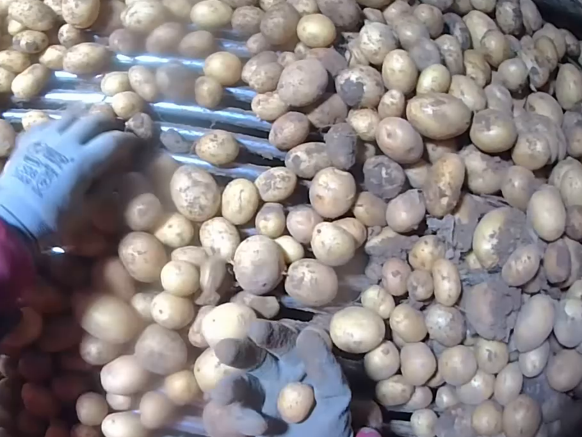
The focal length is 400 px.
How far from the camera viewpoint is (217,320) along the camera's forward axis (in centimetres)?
32.9

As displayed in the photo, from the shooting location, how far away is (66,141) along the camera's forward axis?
28.0 cm

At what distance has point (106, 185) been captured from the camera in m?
0.332

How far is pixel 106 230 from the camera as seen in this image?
0.346 meters

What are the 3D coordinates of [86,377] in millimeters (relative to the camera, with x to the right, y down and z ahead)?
(-201, 162, 337)

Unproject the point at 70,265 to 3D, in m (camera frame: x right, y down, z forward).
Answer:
(-0.207, 0.043, 0.329)

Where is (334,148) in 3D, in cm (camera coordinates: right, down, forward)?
(4.5, -6.9, 38.6)

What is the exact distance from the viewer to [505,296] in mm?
336

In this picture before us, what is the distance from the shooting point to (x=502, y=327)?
33.4 centimetres

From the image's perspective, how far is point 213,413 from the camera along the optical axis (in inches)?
13.25

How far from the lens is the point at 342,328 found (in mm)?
374

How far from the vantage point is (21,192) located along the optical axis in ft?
0.819
